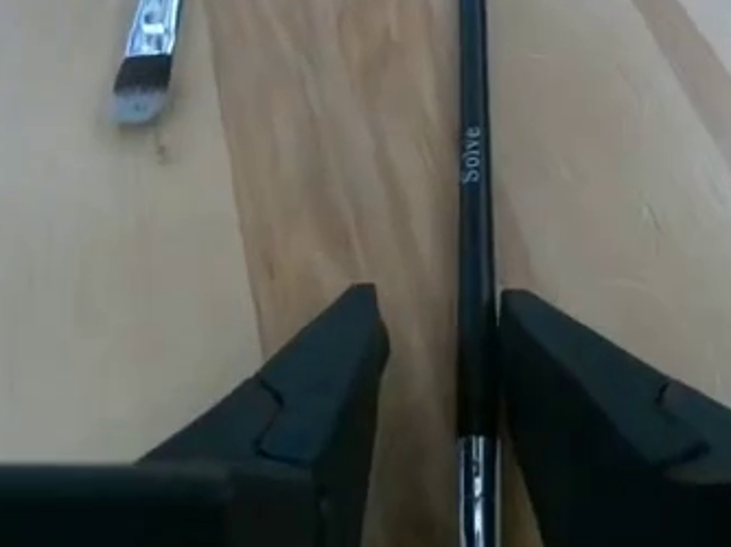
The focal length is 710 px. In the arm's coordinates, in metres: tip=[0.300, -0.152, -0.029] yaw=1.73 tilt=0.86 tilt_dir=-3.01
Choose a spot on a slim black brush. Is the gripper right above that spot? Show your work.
Slim black brush: at (471, 176)
Where the gripper would land: (442, 326)
Offset right in the picture ≈ 0.005 m
Offset up in the picture ≈ 0.021 m
Picture right, in the arm's axes = (cos(yaw), sin(yaw)) = (cos(1.73), sin(1.73)) = (-0.159, 0.987)
Picture up, in the arm's axes = (-sin(yaw), cos(yaw)) = (-0.987, -0.159)
Move = offset right · picture right + offset up · picture up = 0.005 · (-0.159, 0.987) + 0.021 · (-0.987, -0.159) = (-0.022, 0.002) m
New position = tip + move = (0.300, -0.152) + (-0.022, 0.002) = (0.278, -0.150) m
Distance to move = √((-0.022)² + 0.002²) = 0.022 m
Lined up (within 0.02 m)? 0.022 ≥ 0.02, so no
